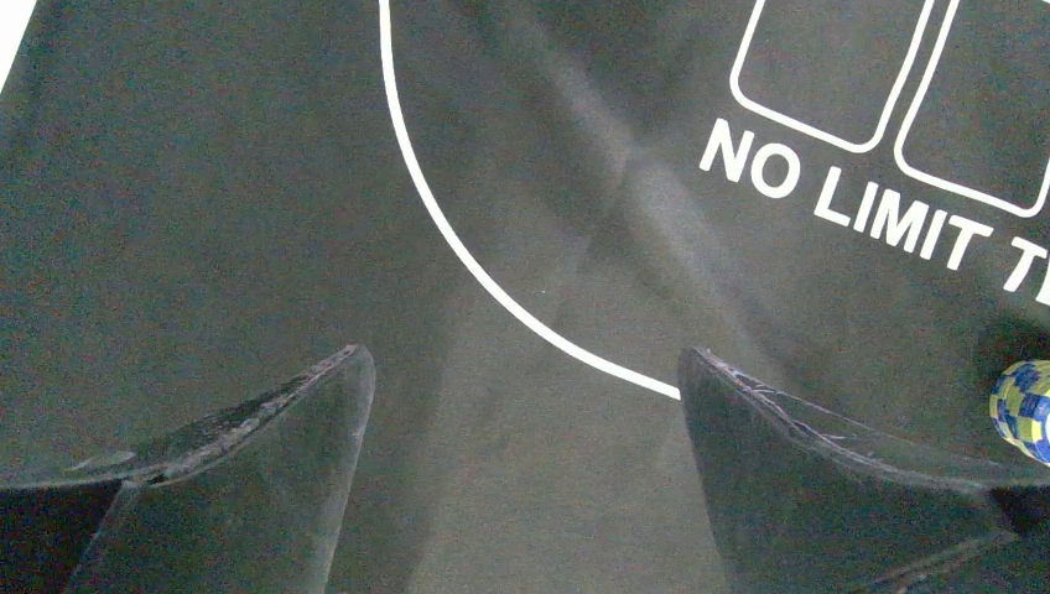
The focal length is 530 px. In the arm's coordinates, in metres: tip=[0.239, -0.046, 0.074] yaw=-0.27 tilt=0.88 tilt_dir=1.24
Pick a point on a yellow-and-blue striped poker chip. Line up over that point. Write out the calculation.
Yellow-and-blue striped poker chip: pixel (1018, 402)
Going straight down, the gripper lands at: (510, 340)
Offset right in the image ~ 0.214 m
Offset up in the image ~ -0.028 m
Image right, in the arm's axes = (cos(yaw), sin(yaw)) = (cos(-0.27), sin(-0.27)) = (0.964, -0.267)
Image up, in the arm's axes = (-sin(yaw), cos(yaw)) = (0.267, 0.964)
Move = offset right * image right + offset up * image up = 0.214 * (0.964, -0.267) + (-0.028) * (0.267, 0.964) = (0.199, -0.084) m
Target = tip + move = (0.239, -0.046) + (0.199, -0.084) = (0.438, -0.130) m
Length of the move = sqrt(0.199**2 + (-0.084)**2) = 0.216 m
Already lined up (within 0.02 m)? 0.216 >= 0.02, so no
